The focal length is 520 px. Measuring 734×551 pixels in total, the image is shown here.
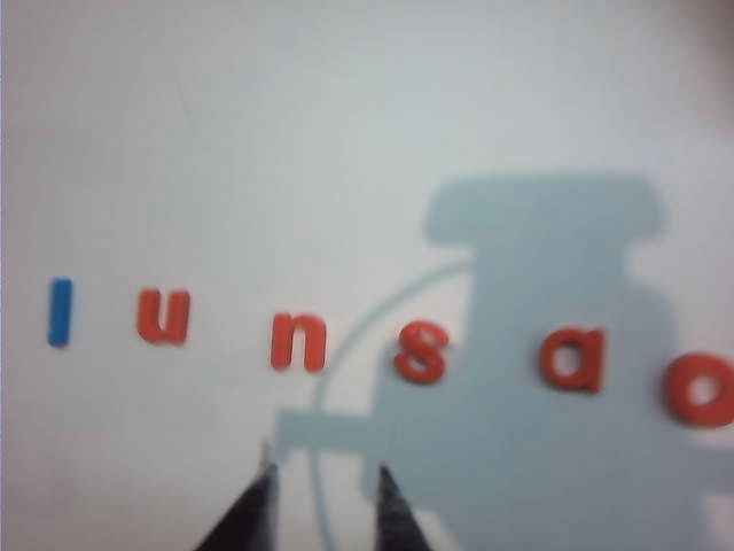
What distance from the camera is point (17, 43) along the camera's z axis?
0.289 metres

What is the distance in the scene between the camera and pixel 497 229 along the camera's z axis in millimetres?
207

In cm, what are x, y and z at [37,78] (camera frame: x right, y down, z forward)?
(-18.1, -10.5, 28.1)

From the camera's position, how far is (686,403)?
0.589 ft

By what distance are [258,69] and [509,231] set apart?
0.140m

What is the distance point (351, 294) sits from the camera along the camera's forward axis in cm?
21.9

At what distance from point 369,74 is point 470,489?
17.7cm

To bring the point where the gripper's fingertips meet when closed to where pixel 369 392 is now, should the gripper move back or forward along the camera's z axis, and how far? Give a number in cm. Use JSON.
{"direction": "forward", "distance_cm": 11.5}

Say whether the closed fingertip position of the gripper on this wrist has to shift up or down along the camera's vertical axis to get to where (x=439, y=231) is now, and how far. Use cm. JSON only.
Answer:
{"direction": "up", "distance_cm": 5.5}

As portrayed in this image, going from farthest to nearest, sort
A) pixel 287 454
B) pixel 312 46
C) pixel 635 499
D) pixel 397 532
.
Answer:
1. pixel 312 46
2. pixel 287 454
3. pixel 635 499
4. pixel 397 532

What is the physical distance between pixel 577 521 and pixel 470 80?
175 millimetres

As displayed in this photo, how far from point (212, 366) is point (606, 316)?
163 millimetres

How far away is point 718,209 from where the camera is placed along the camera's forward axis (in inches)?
7.43

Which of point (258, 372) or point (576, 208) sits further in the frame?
point (258, 372)

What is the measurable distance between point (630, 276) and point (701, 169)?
47mm

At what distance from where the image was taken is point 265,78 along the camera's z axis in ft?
0.803

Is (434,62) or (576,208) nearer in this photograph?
(576,208)

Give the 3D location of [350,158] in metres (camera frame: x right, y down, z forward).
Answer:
(-0.010, -0.050, 0.228)

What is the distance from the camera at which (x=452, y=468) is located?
19.9 centimetres

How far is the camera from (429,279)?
0.693 feet

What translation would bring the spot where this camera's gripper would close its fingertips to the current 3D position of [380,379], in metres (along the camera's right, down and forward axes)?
(0.012, 0.006, 0.115)

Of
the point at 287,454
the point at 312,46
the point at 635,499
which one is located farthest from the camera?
the point at 312,46

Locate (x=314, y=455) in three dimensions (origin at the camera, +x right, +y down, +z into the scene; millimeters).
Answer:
(-24, 74, 214)

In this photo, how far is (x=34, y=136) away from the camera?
0.903ft

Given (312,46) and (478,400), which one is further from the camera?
(312,46)

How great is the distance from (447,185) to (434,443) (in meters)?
0.103

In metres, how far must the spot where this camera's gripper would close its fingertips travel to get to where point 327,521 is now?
0.130
